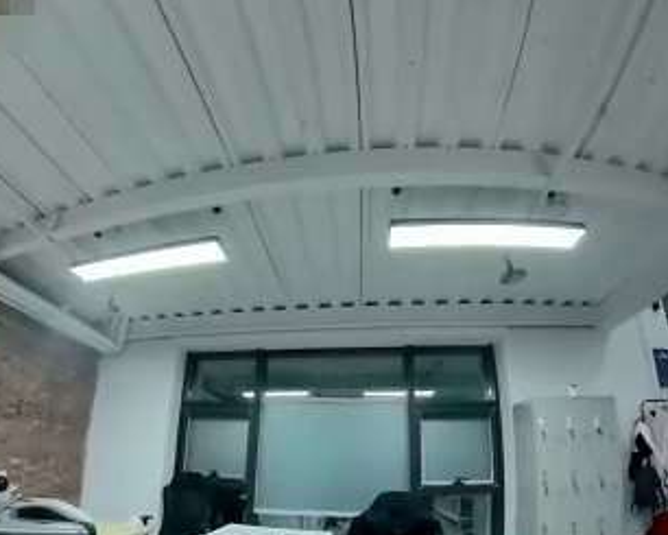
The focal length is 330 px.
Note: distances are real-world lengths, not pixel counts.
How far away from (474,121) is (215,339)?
316.4 centimetres

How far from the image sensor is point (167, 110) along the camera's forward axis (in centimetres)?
160.7

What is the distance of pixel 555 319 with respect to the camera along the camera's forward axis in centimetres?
338.0

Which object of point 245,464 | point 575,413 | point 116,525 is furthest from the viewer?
point 245,464

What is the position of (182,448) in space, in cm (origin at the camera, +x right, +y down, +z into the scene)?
(-173.2, 201.0, 310.7)

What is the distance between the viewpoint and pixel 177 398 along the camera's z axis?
3322 millimetres

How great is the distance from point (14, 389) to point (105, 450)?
1.31 m

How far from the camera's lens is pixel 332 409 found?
3.38 m

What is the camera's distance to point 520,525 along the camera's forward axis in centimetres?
220.8

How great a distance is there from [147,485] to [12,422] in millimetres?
1584

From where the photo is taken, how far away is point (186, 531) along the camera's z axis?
7.178ft

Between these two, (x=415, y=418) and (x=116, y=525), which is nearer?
(x=116, y=525)

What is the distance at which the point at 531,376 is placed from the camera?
10.218 feet

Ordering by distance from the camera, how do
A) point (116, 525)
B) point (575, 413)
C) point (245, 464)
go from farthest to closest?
point (245, 464) > point (575, 413) > point (116, 525)

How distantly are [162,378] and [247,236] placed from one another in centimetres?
211.7

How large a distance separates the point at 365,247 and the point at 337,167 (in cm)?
97.5

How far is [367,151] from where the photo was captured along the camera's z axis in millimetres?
1920

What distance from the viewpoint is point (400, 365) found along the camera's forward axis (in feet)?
12.05

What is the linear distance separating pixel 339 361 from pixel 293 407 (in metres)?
0.76

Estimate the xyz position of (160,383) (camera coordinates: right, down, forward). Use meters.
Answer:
(-1.995, 1.249, 3.289)

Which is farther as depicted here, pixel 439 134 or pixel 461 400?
pixel 461 400

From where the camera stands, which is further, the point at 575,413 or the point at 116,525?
the point at 575,413

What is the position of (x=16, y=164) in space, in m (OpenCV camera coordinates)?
(-1.942, -0.827, 1.613)
